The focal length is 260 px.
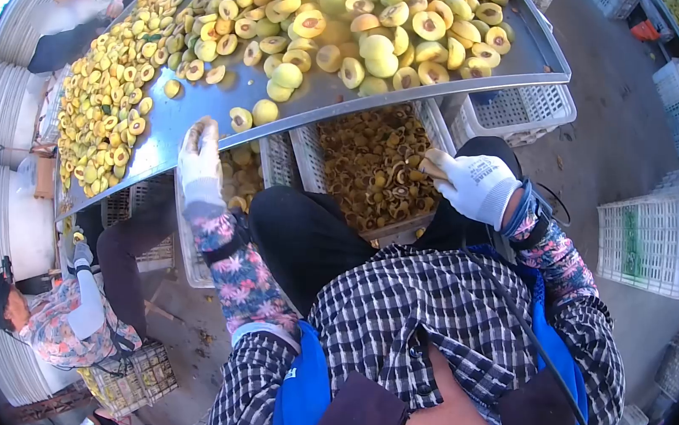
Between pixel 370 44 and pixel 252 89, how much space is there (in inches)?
11.20

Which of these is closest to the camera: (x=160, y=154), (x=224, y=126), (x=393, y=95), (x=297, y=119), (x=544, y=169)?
(x=393, y=95)

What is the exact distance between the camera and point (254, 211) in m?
0.45

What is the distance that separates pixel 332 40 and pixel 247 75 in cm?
21.5

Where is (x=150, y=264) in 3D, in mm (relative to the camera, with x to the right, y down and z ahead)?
(-852, 254, 938)

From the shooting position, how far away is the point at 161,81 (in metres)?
0.61

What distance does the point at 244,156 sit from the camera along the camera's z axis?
82.1 cm

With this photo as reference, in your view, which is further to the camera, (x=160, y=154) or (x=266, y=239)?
(x=160, y=154)

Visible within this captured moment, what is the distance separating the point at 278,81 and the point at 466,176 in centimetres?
38.3

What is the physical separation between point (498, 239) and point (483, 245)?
3.7 centimetres

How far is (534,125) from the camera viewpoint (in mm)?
495

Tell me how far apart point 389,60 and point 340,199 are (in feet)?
1.31

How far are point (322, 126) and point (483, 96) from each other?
566mm

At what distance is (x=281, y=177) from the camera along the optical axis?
72.3 centimetres

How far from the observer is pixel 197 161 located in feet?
1.00

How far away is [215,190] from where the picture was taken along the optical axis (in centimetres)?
31.2

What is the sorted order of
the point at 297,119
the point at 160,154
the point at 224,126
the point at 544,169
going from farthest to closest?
the point at 544,169 > the point at 160,154 > the point at 224,126 > the point at 297,119

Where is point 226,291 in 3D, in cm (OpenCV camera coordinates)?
(-15.8, 11.3, 33.0)

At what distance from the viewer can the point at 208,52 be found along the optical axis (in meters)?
0.50

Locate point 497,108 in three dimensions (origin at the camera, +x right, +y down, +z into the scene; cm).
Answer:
(53.9, -34.2, 71.3)

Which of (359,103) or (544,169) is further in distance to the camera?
(544,169)

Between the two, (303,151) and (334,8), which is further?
(303,151)

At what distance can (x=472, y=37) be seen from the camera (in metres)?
0.36
